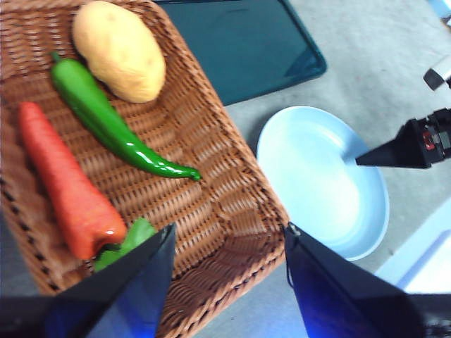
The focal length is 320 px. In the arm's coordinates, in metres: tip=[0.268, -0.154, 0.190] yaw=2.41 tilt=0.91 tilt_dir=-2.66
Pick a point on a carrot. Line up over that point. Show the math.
Carrot: pixel (63, 186)
Spot straight below the gripper: (146, 287)
Gap right in the image ≈ -0.078 m
Gap up in the image ≈ 0.063 m
Image right, in the arm's axes = (cos(yaw), sin(yaw)) = (cos(2.41), sin(2.41)) = (-0.744, 0.668)
Image up, in the arm's axes = (-sin(yaw), cos(yaw)) = (-0.668, -0.744)
Move = gap right × image right + gap up × image up = -0.078 × (-0.744, 0.668) + 0.063 × (-0.668, -0.744) = (0.016, -0.099) m
Target = tip + move = (0.268, -0.154) + (0.016, -0.099) = (0.284, -0.253) m
Distance to move = √(0.016² + (-0.099)²) = 0.100 m
Lined up before moving (within 0.02 m)? 0.100 ≥ 0.02, so no
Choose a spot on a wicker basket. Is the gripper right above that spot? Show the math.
Wicker basket: pixel (218, 212)
Spot straight below the gripper: (146, 287)
Gap right in the image ≈ 0.062 m
Gap up in the image ≈ 0.075 m
Image right, in the arm's axes = (cos(yaw), sin(yaw)) = (cos(2.41), sin(2.41)) = (-0.744, 0.668)
Image up, in the arm's axes = (-sin(yaw), cos(yaw)) = (-0.668, -0.744)
Move = gap right × image right + gap up × image up = 0.062 × (-0.744, 0.668) + 0.075 × (-0.668, -0.744) = (-0.096, -0.014) m
Target = tip + move = (0.268, -0.154) + (-0.096, -0.014) = (0.172, -0.168) m
Distance to move = √((-0.096)² + (-0.014)²) = 0.097 m
Lined up (within 0.02 m)? 0.097 ≥ 0.02, so no
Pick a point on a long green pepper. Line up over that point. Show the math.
Long green pepper: pixel (113, 127)
Spot straight below the gripper: (146, 287)
Gap right in the image ≈ -0.053 m
Gap up in the image ≈ 0.125 m
Image right, in the arm's axes = (cos(yaw), sin(yaw)) = (cos(2.41), sin(2.41)) = (-0.744, 0.668)
Image up, in the arm's axes = (-sin(yaw), cos(yaw)) = (-0.668, -0.744)
Move = gap right × image right + gap up × image up = -0.053 × (-0.744, 0.668) + 0.125 × (-0.668, -0.744) = (-0.044, -0.128) m
Target = tip + move = (0.268, -0.154) + (-0.044, -0.128) = (0.224, -0.282) m
Distance to move = √((-0.044)² + (-0.128)²) = 0.135 m
Lined up before moving (within 0.02 m)? 0.135 ≥ 0.02, so no
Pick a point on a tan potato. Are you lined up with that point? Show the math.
Tan potato: pixel (120, 50)
Spot straight below the gripper: (146, 287)
Gap right in the image ≈ -0.059 m
Gap up in the image ≈ 0.180 m
Image right, in the arm's axes = (cos(yaw), sin(yaw)) = (cos(2.41), sin(2.41)) = (-0.744, 0.668)
Image up, in the arm's axes = (-sin(yaw), cos(yaw)) = (-0.668, -0.744)
Move = gap right × image right + gap up × image up = -0.059 × (-0.744, 0.668) + 0.180 × (-0.668, -0.744) = (-0.076, -0.173) m
Target = tip + move = (0.268, -0.154) + (-0.076, -0.173) = (0.192, -0.327) m
Distance to move = √((-0.076)² + (-0.173)²) = 0.189 m
Lined up (within 0.02 m)? 0.189 ≥ 0.02, so no
